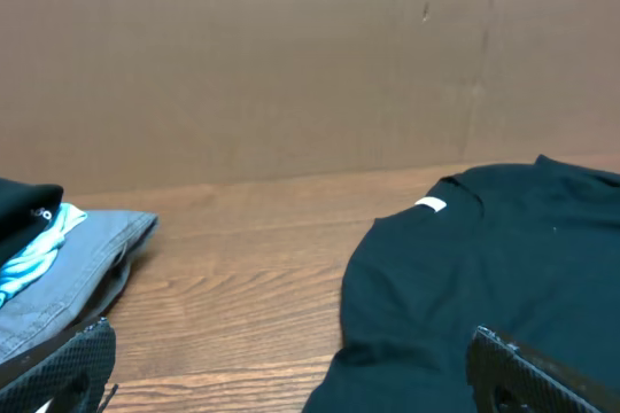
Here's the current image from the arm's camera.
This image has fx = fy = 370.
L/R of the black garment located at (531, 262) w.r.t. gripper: right
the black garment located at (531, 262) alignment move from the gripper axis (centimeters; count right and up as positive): (25.5, -15.6)
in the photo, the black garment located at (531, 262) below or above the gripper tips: above
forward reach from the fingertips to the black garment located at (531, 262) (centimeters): 26.2
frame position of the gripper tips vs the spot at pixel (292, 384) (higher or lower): higher
